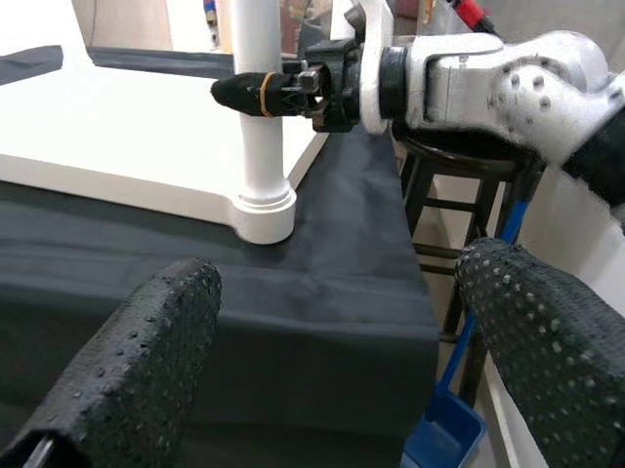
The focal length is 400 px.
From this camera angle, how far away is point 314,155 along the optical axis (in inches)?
21.37

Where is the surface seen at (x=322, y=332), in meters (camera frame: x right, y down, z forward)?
(0.005, 0.081, 0.322)

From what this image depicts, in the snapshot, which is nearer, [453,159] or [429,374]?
[429,374]

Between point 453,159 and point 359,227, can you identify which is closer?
point 359,227

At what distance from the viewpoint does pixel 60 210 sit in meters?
0.417

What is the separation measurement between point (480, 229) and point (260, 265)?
69.9cm

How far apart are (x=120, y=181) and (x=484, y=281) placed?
0.411 m

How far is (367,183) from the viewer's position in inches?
20.48

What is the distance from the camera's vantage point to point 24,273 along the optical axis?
0.343m

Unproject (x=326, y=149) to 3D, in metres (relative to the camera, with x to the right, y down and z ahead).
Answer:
(0.016, -0.129, 0.613)

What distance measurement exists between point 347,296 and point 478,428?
72.3cm

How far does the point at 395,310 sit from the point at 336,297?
0.050 m

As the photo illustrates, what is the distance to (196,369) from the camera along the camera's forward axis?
8.3 cm

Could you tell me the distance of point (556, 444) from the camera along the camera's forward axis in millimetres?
66

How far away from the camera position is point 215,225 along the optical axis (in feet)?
1.360

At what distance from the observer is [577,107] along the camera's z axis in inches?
8.96

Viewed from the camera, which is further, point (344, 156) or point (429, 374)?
point (344, 156)

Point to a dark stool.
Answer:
[439,195]
